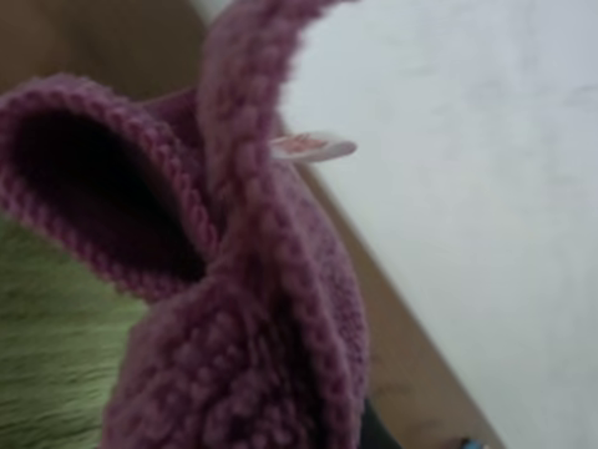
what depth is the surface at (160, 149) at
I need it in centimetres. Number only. 7
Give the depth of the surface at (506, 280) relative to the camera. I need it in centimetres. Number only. 35
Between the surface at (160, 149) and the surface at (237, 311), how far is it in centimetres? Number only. 3
